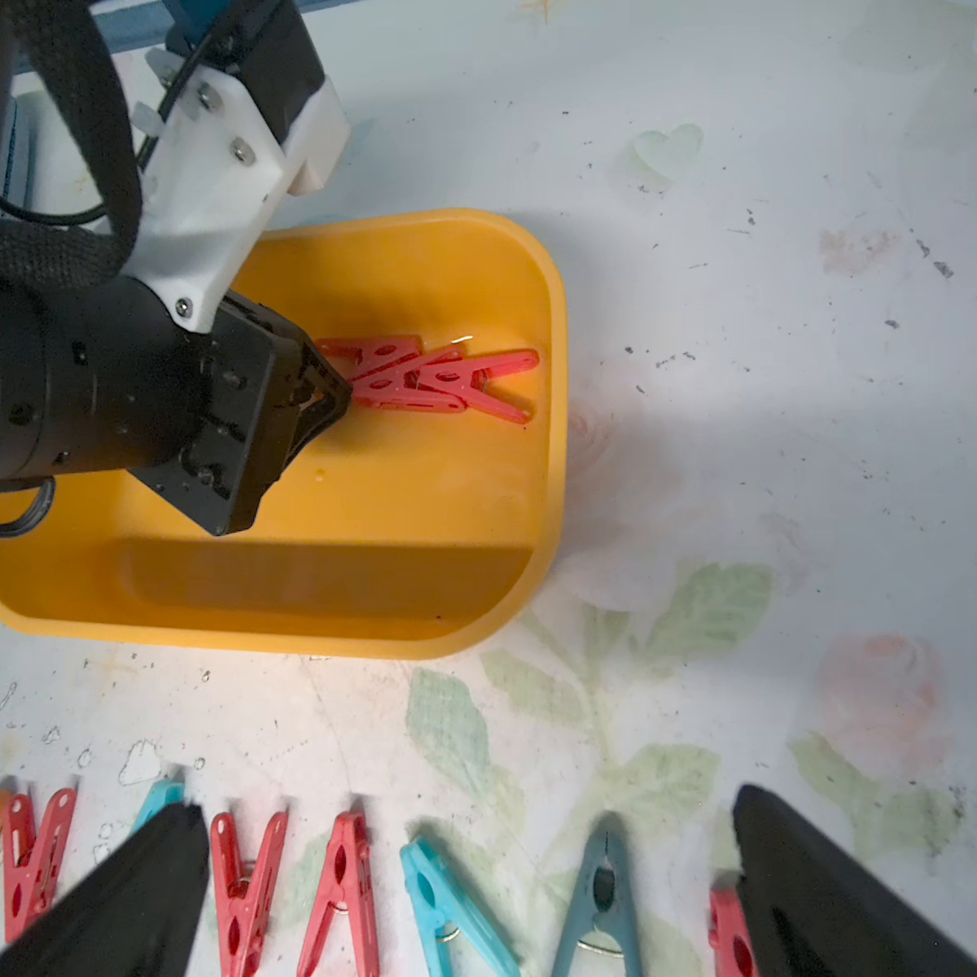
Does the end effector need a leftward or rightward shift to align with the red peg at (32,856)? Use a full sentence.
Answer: With respect to the fingers, the red peg at (32,856) is located on the left.
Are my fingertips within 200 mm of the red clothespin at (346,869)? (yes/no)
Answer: yes
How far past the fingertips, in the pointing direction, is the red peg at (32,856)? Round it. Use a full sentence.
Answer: To be level with the red peg at (32,856), the gripper must still advance 9 cm.
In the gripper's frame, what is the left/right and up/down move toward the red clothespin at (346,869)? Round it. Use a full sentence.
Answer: To line the gripper up with the red clothespin at (346,869) in its own frame, it should move 4 cm left and 13 cm down.
